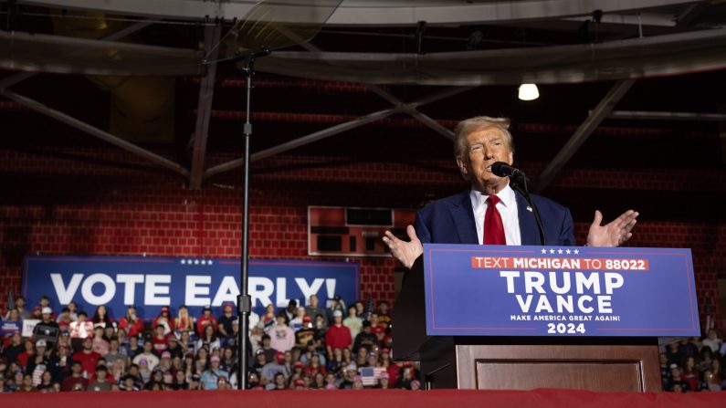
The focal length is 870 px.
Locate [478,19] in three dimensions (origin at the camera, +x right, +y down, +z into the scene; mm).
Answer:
(1286, -2046, 9617)

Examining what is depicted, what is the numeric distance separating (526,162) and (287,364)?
18.9 feet

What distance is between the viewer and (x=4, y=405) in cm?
179

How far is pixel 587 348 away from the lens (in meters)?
2.47

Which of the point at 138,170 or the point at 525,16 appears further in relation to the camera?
the point at 138,170

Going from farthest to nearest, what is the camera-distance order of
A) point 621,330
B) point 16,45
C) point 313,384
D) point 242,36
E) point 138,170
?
point 138,170 > point 313,384 > point 16,45 > point 242,36 > point 621,330

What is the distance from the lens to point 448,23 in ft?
32.0

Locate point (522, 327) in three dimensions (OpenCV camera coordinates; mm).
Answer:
(442, 341, 2396)

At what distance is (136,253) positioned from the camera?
13.5 metres

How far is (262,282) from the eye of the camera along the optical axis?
44.2 ft

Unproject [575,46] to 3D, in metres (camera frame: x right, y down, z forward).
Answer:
(2.48, -1.84, 10.12)

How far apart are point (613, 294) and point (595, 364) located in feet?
0.67

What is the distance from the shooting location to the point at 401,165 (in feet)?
48.7

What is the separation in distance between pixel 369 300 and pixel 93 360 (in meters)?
4.29

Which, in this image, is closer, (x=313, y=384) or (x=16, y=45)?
(x=16, y=45)

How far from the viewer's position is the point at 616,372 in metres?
2.46

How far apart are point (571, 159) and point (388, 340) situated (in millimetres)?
5127

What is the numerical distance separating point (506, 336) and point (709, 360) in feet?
36.6

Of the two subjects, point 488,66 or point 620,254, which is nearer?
point 620,254

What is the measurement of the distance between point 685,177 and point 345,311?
22.0 feet

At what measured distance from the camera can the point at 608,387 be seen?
7.96 feet

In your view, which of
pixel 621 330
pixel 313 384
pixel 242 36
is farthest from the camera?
pixel 313 384

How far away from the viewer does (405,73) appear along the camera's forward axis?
1031 cm
